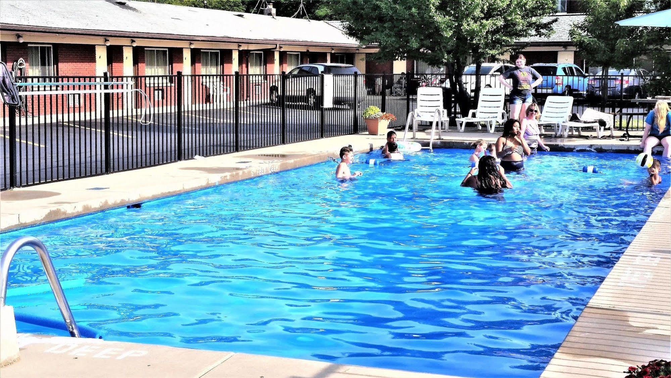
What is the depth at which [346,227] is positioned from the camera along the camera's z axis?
34.2 feet

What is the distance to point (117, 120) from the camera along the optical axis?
13062 mm

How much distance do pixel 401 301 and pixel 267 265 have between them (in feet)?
6.08

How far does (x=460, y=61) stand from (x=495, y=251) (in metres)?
16.1

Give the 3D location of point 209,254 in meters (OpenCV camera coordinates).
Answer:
(-1.41, 0.73, 8.95)

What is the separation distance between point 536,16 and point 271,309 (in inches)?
756

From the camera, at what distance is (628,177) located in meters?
15.0

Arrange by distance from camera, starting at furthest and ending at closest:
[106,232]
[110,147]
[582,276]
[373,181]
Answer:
[110,147] > [373,181] > [106,232] > [582,276]

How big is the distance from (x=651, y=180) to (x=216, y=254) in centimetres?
829

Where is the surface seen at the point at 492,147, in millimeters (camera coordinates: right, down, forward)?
(2752, -719, 13992)

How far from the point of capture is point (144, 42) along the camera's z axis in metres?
32.4

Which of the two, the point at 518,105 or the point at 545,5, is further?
the point at 545,5

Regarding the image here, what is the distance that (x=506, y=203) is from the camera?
1201cm

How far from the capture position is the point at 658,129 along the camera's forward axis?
591 inches

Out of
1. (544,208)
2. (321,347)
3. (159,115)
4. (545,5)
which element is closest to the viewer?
(321,347)

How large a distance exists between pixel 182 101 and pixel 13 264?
7325mm

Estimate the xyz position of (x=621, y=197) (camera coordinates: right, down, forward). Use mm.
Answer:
(4531, 141, 12695)

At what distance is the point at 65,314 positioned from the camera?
514cm

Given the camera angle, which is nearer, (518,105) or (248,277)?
(248,277)

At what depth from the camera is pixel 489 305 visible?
6.96 metres

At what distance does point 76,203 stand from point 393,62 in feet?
145

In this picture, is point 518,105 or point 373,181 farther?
point 518,105

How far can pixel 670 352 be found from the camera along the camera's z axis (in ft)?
15.6
